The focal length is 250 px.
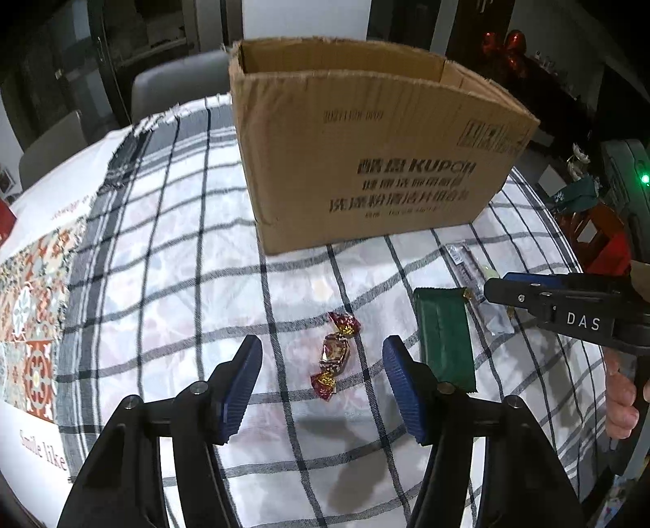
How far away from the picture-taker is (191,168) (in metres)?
0.27

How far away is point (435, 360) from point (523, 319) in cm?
13.0

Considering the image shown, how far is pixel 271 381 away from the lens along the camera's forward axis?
0.532 ft

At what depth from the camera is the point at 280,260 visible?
0.21m

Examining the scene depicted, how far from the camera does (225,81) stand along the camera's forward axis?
15.75 inches

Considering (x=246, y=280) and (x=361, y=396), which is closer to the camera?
(x=361, y=396)

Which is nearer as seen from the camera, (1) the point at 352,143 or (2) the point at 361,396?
(1) the point at 352,143

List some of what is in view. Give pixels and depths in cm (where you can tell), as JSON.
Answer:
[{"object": "checked cloth", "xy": [183, 284], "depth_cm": 19.3}, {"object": "green packet", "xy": [445, 335], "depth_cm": 17.2}, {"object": "open cardboard box", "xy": [366, 154], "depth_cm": 13.3}, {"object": "patterned mat", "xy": [29, 325]}, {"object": "red-gold wrapped candy", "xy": [335, 353], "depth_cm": 15.7}]

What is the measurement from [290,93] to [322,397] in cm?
17.8

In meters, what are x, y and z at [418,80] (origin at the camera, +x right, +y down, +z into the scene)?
(0.050, -0.101, 0.092)

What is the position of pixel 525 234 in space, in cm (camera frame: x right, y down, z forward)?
(27.3, -5.7, 25.1)

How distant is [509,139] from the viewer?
13.1 cm

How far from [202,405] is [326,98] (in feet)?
0.44

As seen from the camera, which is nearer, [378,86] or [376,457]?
[378,86]

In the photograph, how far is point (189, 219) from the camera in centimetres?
22.7

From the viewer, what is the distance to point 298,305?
0.627 feet

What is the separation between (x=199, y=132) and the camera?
0.32 metres

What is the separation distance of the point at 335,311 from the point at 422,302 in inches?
2.71
